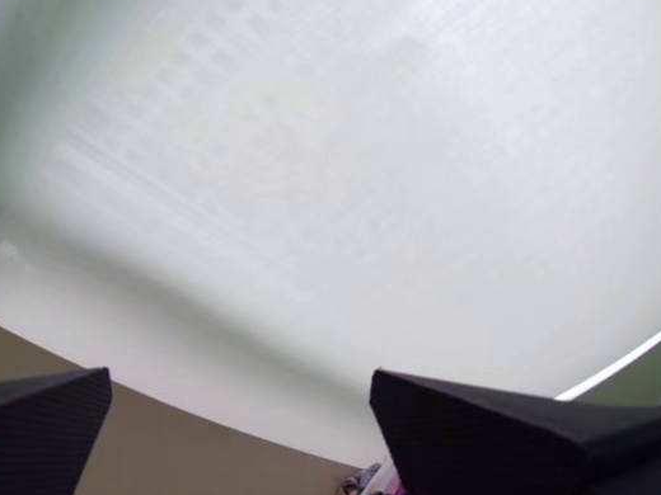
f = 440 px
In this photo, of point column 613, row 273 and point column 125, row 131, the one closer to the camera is point column 125, row 131.
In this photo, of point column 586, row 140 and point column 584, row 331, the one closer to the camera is point column 586, row 140.
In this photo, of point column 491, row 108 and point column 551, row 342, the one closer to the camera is point column 491, row 108.
